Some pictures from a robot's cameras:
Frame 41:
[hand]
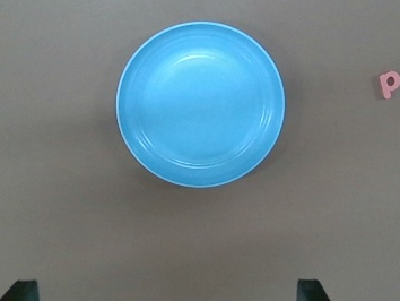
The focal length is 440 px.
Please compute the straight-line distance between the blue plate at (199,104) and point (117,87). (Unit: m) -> 0.100
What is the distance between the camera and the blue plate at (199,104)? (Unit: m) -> 0.528
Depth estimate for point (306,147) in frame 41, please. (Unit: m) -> 0.560
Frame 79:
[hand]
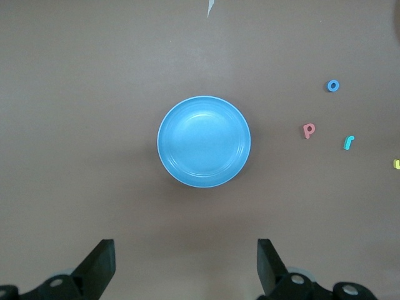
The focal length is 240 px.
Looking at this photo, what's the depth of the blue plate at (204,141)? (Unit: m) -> 0.529
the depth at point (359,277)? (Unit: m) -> 0.641
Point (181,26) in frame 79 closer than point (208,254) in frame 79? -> yep
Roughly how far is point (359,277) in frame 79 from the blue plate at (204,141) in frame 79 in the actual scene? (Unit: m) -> 0.559
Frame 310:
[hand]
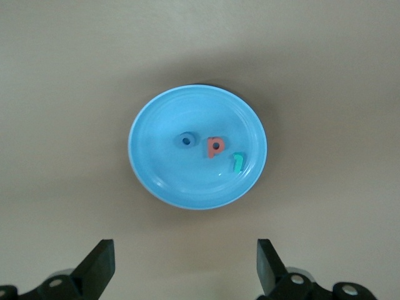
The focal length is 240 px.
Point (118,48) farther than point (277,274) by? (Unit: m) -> 0.195
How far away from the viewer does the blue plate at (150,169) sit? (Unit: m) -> 0.370
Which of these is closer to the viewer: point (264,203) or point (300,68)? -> point (300,68)
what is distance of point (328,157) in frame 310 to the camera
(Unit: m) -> 0.378
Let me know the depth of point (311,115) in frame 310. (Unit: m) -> 0.349
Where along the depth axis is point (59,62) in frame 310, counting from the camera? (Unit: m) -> 0.316
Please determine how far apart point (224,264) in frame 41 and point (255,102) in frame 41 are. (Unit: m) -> 0.224
